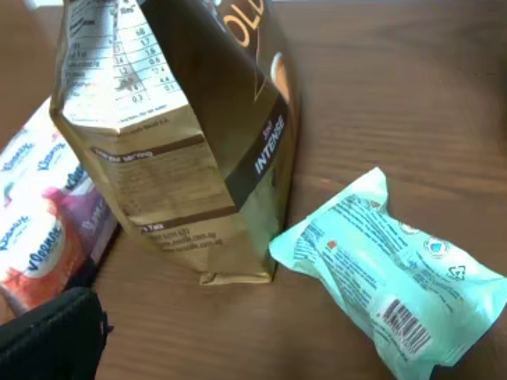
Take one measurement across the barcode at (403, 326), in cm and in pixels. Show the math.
True size ≈ 2.3 cm
Opposite edges: (388, 306), (420, 348)
Size in the image = sqrt((420 - 388)^2 + (348 - 306)^2) = 53 px
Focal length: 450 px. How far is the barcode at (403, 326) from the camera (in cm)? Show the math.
Distance from the camera = focal length * true size / size in the image = 450 * 2.3 / 53 = 19.5 cm
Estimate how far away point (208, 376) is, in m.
0.237
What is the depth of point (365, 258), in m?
0.230
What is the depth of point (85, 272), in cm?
27.8
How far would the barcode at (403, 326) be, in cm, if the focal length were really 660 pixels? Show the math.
Distance from the camera = focal length * true size / size in the image = 660 * 2.3 / 53 = 28.6 cm
